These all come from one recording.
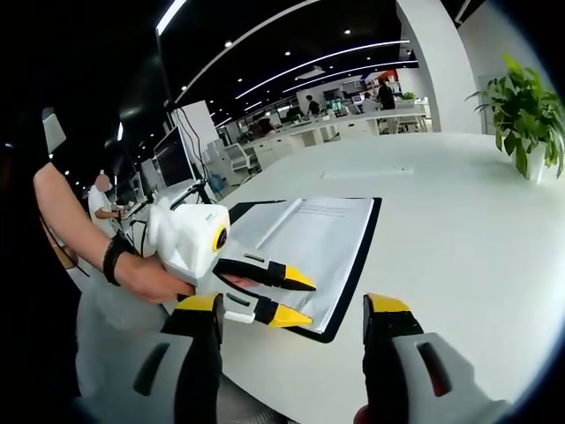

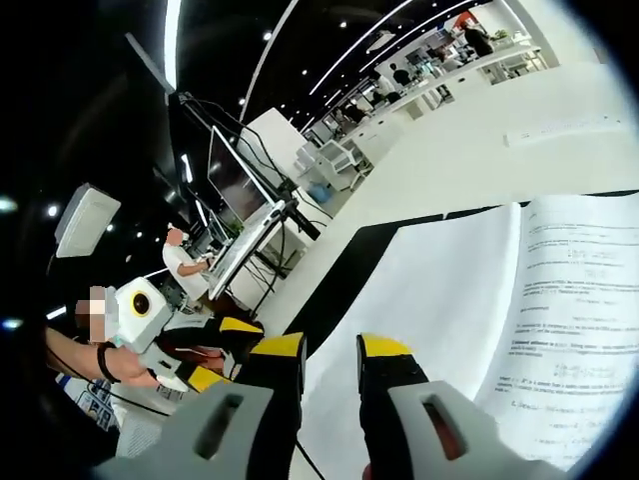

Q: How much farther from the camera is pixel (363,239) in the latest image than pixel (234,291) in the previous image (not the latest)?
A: 7.1 inches
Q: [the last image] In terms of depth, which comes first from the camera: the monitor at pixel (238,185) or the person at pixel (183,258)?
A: the monitor
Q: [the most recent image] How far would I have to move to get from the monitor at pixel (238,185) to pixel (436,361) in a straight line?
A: 21.2 inches
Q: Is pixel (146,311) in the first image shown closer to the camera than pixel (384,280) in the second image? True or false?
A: false
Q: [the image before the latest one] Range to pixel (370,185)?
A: 17.4 inches
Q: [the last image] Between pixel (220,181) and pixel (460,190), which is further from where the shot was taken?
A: pixel (220,181)
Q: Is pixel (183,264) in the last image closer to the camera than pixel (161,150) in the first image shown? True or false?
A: false
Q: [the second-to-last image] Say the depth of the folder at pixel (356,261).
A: 10.1 inches
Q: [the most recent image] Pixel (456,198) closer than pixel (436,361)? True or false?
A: false
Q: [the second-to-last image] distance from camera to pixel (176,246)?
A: 5.5 inches
